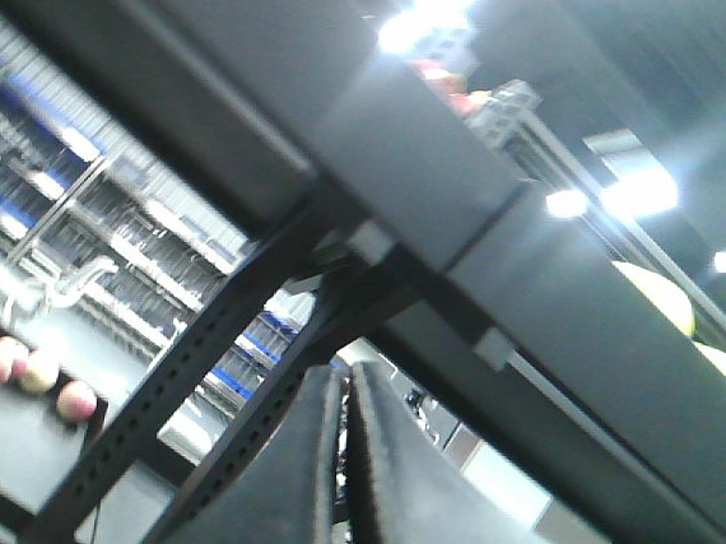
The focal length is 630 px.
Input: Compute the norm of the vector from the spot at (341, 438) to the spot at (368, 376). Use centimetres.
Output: Roughly 1.1 cm
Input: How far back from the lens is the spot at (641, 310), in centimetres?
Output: Roughly 50.1 cm
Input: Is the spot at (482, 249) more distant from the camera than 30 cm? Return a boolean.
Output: True
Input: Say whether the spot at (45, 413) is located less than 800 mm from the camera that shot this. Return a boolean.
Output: False
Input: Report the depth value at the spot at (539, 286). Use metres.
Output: Roughly 0.488 m
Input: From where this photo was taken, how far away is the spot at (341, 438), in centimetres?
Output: Roughly 10.8 cm
